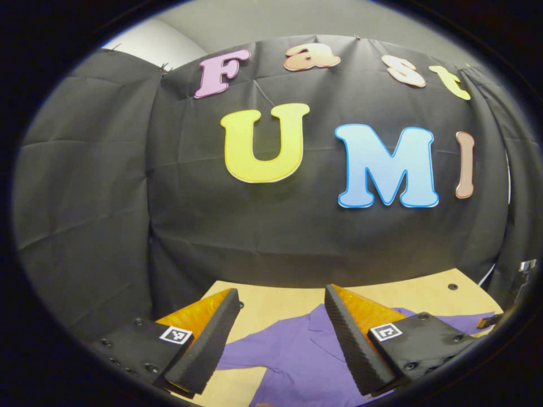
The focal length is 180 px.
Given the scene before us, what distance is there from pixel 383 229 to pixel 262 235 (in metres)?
0.48

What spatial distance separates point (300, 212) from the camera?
667 mm

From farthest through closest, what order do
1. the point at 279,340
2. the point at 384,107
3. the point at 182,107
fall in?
the point at 182,107 > the point at 384,107 > the point at 279,340

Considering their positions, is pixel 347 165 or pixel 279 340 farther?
pixel 347 165

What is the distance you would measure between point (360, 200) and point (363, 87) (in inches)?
21.73

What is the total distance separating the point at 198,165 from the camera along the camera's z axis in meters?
0.76

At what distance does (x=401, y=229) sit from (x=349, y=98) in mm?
630

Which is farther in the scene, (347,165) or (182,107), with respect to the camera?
(182,107)

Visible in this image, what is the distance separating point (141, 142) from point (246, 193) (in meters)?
0.76

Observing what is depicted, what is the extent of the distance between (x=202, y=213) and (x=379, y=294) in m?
0.85

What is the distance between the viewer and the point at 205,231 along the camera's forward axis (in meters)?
0.77

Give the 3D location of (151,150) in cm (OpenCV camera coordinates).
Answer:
(-66.9, -33.8, 80.1)

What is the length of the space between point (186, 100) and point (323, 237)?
103.2 cm

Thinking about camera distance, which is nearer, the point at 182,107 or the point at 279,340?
the point at 279,340

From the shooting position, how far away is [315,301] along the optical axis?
587 mm

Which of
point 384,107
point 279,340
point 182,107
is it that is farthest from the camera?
point 182,107

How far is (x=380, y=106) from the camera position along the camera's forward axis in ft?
1.73

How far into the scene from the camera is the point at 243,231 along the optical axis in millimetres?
730

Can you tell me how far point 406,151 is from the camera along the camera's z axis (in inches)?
20.18

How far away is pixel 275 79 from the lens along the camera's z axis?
662mm

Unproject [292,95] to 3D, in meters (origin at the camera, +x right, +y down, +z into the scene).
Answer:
(0.082, -0.530, 0.644)

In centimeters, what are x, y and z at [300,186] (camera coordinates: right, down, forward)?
(10.7, -7.3, 65.9)

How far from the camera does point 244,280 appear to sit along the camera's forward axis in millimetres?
756
